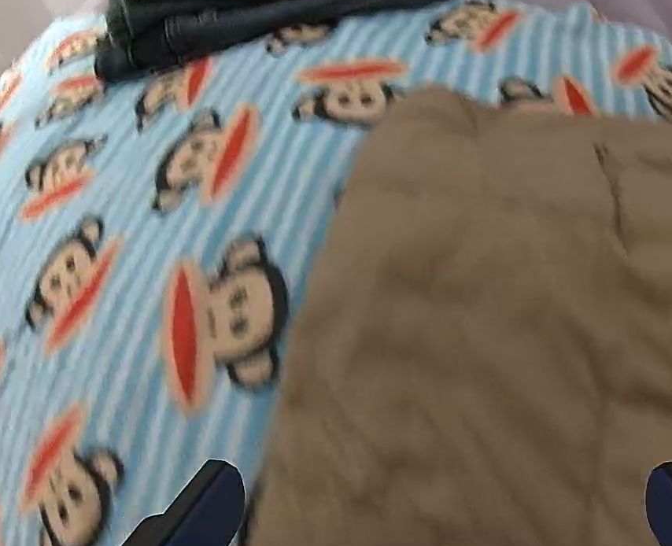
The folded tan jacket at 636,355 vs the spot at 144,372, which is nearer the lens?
The folded tan jacket at 636,355 is in front.
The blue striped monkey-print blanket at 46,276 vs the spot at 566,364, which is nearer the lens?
The spot at 566,364 is in front.
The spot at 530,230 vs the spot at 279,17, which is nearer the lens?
The spot at 530,230 is in front.
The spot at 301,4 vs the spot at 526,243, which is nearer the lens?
The spot at 526,243 is in front.
